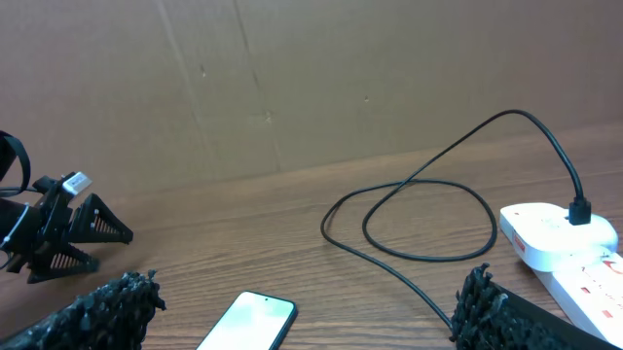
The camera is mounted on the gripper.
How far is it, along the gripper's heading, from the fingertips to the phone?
Approximately 15 cm.

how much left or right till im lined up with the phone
6 cm to the left.

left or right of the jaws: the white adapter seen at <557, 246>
Right.

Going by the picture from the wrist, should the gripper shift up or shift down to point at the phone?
Down.

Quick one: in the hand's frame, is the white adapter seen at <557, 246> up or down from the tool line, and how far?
9 cm down.

